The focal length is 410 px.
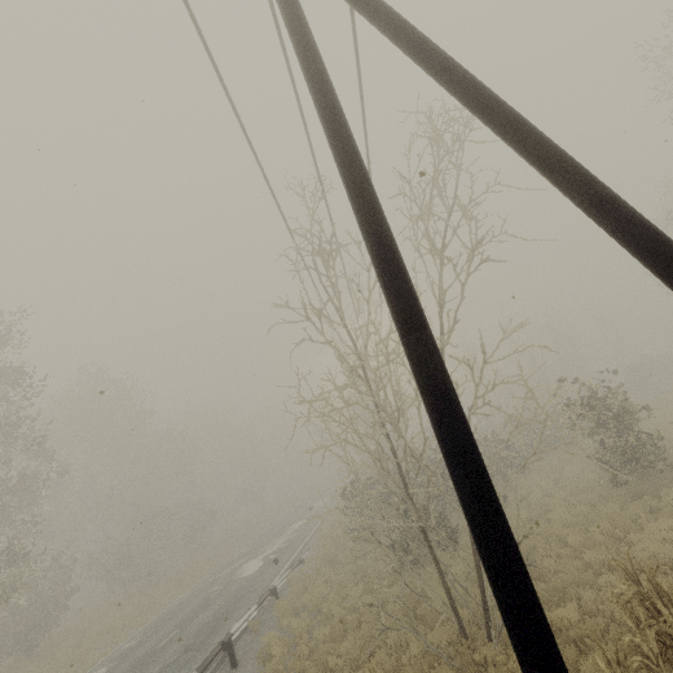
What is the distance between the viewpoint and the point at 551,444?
2721cm

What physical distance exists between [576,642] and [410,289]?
896cm

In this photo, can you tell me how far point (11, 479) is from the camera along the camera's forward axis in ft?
67.1

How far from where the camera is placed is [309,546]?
26.0 meters

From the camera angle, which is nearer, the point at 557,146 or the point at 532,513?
the point at 557,146

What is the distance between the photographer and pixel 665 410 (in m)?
25.4

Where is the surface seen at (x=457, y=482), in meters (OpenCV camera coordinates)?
(0.83, 0.99, 2.96)

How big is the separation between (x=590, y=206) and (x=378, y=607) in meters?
8.34

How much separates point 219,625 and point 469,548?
1006cm

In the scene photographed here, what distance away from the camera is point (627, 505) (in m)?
13.9

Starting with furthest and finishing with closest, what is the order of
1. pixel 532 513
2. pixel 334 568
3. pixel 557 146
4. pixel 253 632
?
pixel 334 568
pixel 532 513
pixel 253 632
pixel 557 146

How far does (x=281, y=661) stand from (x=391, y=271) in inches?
501

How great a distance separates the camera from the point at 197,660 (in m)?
13.8

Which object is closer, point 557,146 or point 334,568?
point 557,146

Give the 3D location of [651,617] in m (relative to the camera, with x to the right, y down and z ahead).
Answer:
(4.61, 4.11, 6.56)

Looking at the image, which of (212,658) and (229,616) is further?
(229,616)

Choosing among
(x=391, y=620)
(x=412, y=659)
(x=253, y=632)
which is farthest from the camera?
(x=253, y=632)

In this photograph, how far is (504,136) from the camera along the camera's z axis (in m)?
3.52

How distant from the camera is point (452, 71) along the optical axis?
3.62 metres

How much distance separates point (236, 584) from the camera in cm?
2213
